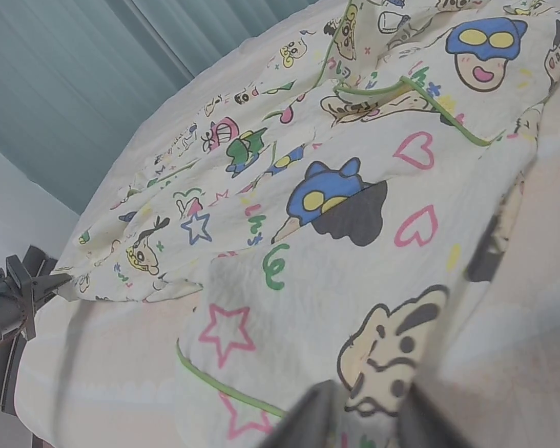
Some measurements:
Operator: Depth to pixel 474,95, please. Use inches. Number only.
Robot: 4.1
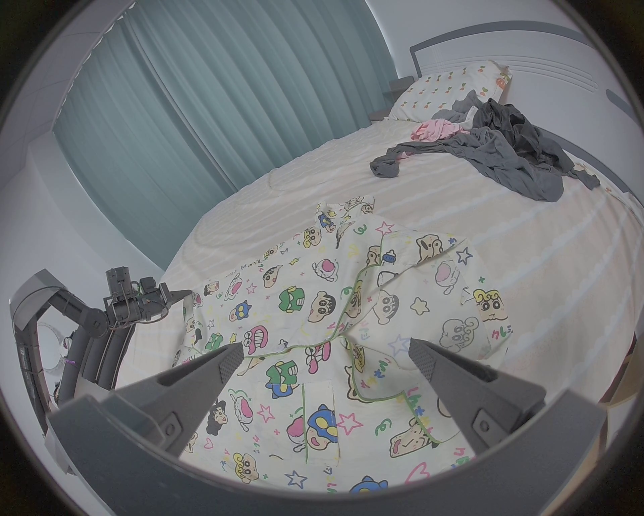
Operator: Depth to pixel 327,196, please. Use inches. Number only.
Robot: 18.8
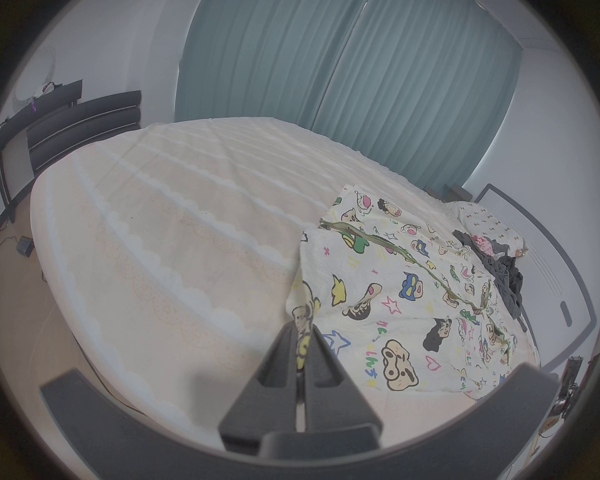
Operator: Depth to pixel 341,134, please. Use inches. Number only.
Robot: 50.3
